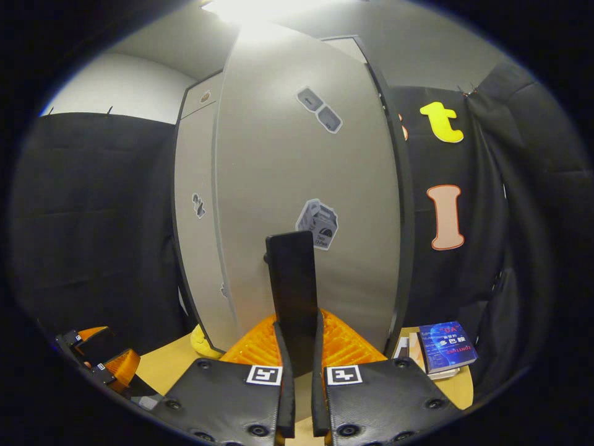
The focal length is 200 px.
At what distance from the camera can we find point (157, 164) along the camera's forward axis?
106.6cm

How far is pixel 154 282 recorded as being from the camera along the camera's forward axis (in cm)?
102.5

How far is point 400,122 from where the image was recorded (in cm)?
24.4

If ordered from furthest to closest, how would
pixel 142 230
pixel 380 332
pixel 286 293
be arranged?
pixel 142 230
pixel 380 332
pixel 286 293

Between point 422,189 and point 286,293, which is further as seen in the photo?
point 422,189

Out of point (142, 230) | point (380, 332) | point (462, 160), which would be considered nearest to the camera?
point (380, 332)

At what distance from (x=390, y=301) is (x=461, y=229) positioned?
702mm

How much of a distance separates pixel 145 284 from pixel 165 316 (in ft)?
0.966

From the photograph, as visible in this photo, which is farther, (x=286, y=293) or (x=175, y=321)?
(x=175, y=321)

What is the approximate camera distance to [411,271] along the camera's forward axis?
0.262m

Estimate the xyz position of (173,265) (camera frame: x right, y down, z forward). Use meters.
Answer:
(-0.779, 0.296, 1.060)

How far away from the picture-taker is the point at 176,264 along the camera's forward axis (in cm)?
106.1

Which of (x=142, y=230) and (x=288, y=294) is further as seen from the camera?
(x=142, y=230)

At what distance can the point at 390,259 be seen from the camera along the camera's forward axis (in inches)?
10.74

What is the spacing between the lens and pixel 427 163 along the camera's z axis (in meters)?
0.721

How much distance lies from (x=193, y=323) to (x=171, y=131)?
5.035 feet

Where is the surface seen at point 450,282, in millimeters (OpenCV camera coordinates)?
(709, 308, 689)

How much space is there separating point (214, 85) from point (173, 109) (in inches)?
54.38

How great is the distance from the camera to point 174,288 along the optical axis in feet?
3.458

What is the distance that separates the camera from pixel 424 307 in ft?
2.429

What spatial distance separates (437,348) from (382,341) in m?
0.358

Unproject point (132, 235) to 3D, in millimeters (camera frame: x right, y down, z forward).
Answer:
(-1121, 88, 1012)

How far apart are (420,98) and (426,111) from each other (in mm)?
102
